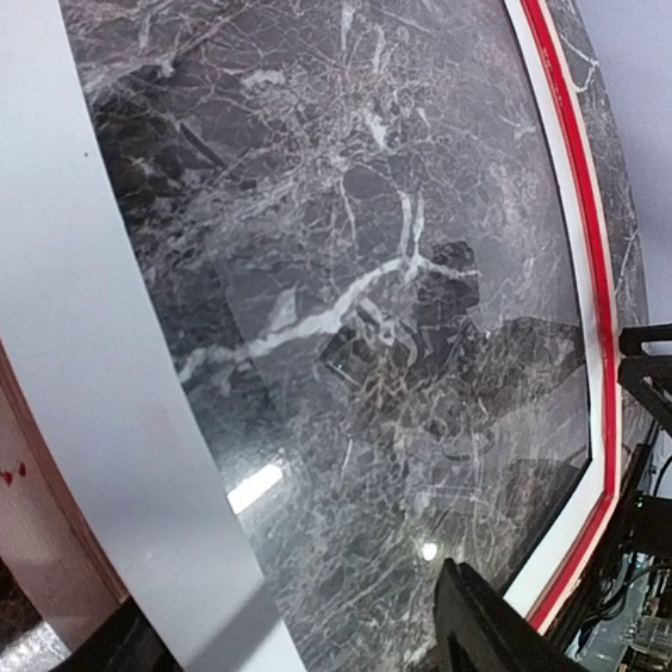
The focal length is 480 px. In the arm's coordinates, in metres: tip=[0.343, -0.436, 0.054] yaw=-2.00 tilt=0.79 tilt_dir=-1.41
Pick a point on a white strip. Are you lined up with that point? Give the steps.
White strip: pixel (77, 325)
Where the gripper would land, going straight down: (223, 538)
Error right in the image ≈ -0.041 m
Error up in the image ≈ 0.057 m
Image right, in the arm's axes = (cos(yaw), sin(yaw)) = (cos(-2.00), sin(-2.00)) = (-0.416, -0.909)
Image up, in the arm's axes = (-sin(yaw), cos(yaw)) = (0.909, -0.416)
Move = error right * image right + error up * image up = -0.041 * (-0.416, -0.909) + 0.057 * (0.909, -0.416) = (0.069, 0.014) m
Goal = tip + move = (0.343, -0.436) + (0.069, 0.014) = (0.412, -0.422) m
Length of the move = sqrt(0.069^2 + 0.014^2) = 0.070 m
Lined up (within 0.02 m)? 0.070 >= 0.02, so no
